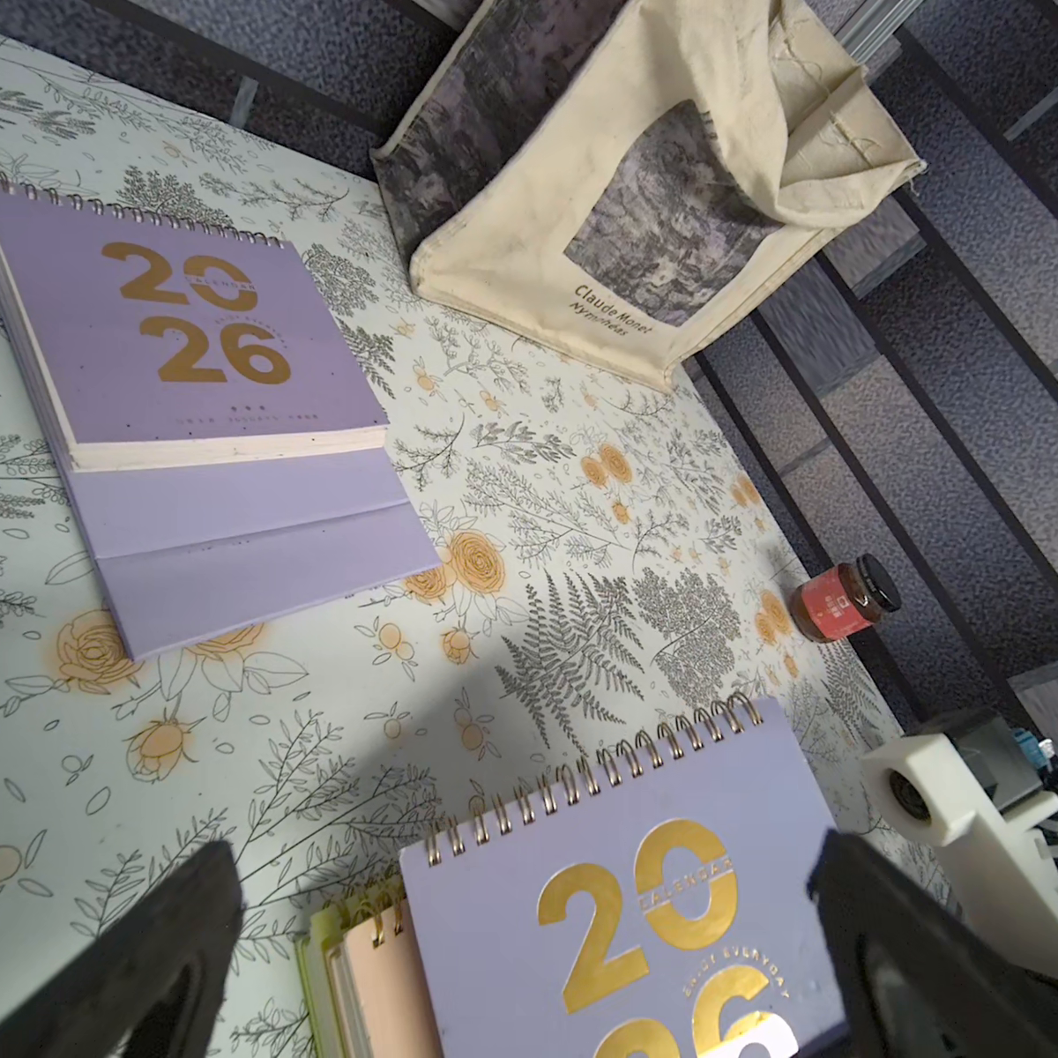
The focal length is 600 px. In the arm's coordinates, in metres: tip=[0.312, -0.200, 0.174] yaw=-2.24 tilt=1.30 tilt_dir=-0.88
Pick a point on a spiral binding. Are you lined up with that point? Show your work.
Spiral binding: pixel (31, 192)
Where the gripper would land if lowered straight down: (223, 995)
Gap right in the picture ≈ -0.184 m
Gap up in the picture ≈ 0.261 m
Picture right, in the arm's axes = (cos(yaw), sin(yaw)) = (cos(-2.24), sin(-2.24)) = (-0.620, -0.784)
Picture up, in the arm's axes = (-sin(yaw), cos(yaw)) = (0.784, -0.620)
Move = gap right * picture right + gap up * picture up = -0.184 * (-0.620, -0.784) + 0.261 * (0.784, -0.620) = (0.319, -0.018) m
Target = tip + move = (0.312, -0.200) + (0.319, -0.018) = (0.631, -0.218) m
Length of the move = sqrt(0.319^2 + (-0.018)^2) = 0.320 m
Lined up (within 0.02 m)? 0.320 >= 0.02, so no
